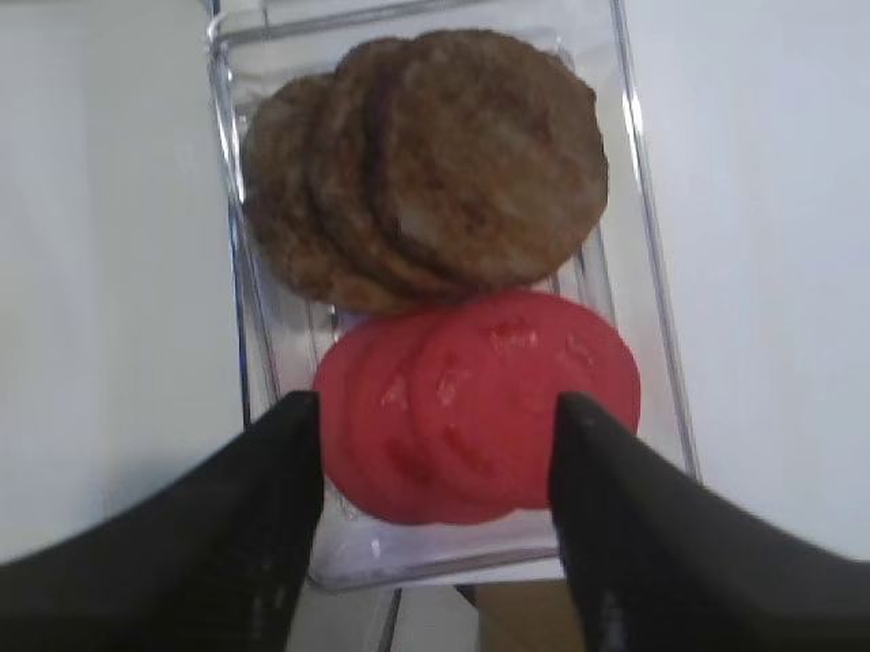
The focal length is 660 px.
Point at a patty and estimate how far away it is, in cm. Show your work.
Position in the image: (487, 184)
Edge pixels: (486, 31), (490, 286)
Size in the image = √((490 − 486)² + (286 − 31)²) = 255 px
Real size ≈ 8.3 cm
Depth = focal length × real size / size in the image = 660 × 8.3 / 255 = 21.5 cm
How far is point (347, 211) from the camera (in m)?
0.205
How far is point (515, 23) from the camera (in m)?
0.255
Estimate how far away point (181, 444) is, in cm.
26.2
